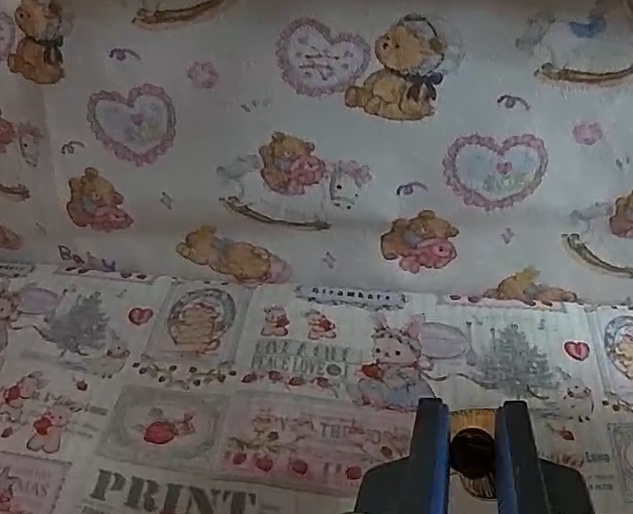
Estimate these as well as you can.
Give the depth of the spot at pixel (17,336) relative to the camera. 8.7 in
From the spot at pixel (107,64), how far is the spot at pixel (17,336)? 4.5 in
What's the spatial distance between the spot at pixel (333,66) and the spot at pixel (608,21)? 3.4 in
What's the distance to the spot at pixel (254,202) from the camera position? 8.4 in
Estimate depth: the spot at pixel (333,66). 6.9 in
how far is the spot at pixel (435,472) from the spot at pixel (74,259) in real life 8.2 in
Does the camera see the spot at pixel (74,259) from a shorter distance than the spot at pixel (608,21)? Return a boolean. false
